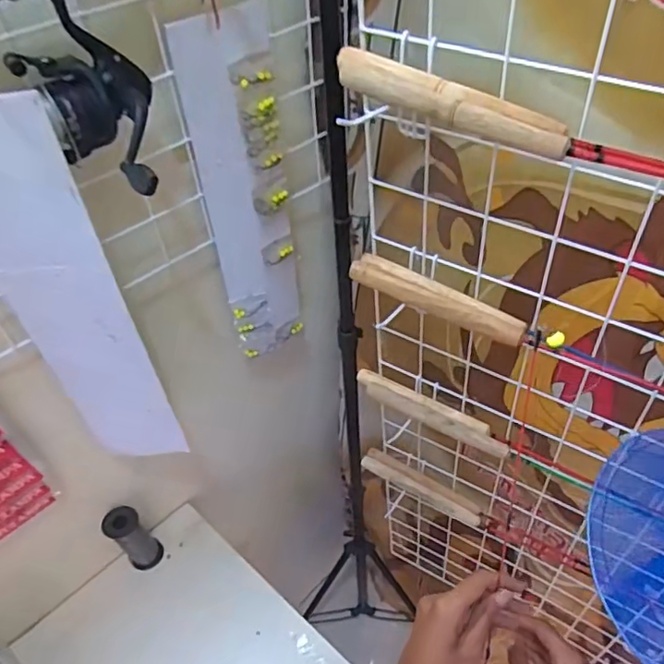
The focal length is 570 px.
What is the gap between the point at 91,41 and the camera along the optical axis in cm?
49.4

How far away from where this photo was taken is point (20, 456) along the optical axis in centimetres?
62.3

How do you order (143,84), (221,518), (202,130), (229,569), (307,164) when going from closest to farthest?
1. (143,84)
2. (202,130)
3. (307,164)
4. (229,569)
5. (221,518)

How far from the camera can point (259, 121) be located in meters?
0.63

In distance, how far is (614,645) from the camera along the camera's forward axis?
0.81m

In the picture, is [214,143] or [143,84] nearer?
[143,84]

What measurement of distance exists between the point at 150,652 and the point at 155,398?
38.8 centimetres

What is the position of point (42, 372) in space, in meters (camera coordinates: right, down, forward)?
(-0.306, 0.051, 0.633)

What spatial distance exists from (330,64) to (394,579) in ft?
3.30

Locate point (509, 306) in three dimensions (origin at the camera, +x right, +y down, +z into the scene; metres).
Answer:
(0.208, -0.025, 0.660)

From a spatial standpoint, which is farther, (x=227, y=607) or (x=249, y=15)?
(x=227, y=607)

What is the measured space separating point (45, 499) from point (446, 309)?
0.53 meters

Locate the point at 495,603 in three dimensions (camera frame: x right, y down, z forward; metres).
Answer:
(0.146, 0.243, 0.463)

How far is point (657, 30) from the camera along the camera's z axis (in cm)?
43.4

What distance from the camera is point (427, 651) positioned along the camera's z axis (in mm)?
428

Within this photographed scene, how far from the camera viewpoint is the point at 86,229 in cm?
52.6

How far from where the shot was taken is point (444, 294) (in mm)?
542

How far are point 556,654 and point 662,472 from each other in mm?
217

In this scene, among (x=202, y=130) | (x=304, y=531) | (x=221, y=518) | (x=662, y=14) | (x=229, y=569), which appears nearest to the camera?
(x=662, y=14)

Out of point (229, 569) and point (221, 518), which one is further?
point (221, 518)

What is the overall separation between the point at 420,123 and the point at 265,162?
23.1cm

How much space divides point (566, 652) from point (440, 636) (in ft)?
0.49

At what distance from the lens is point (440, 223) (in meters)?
0.73
